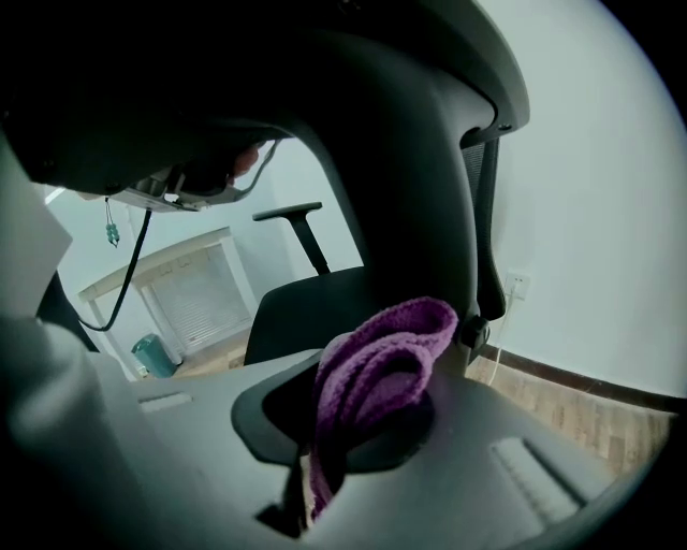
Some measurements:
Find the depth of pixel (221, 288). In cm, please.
roughly 104.0 cm

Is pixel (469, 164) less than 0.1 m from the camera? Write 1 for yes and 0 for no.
0

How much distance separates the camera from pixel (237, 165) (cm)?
roughly 7.7 cm

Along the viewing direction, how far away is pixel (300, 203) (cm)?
roughly 133.4 cm

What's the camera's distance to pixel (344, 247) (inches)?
roughly 48.1 in

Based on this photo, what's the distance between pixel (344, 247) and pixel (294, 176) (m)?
roughly 0.773 m

